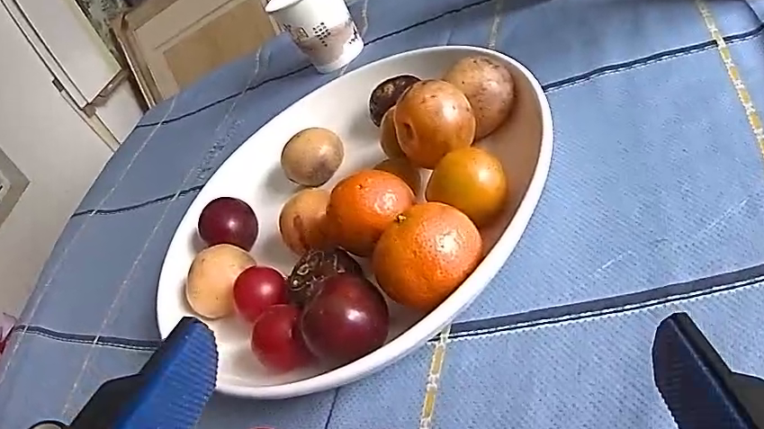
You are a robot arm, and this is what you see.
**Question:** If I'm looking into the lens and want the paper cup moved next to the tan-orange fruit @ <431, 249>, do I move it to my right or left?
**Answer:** left

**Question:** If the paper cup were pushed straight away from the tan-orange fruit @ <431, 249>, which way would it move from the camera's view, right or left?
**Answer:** left

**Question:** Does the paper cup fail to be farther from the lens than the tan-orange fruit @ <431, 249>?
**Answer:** no

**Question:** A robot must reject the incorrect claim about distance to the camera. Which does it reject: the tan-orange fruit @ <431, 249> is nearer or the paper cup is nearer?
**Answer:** the paper cup is nearer

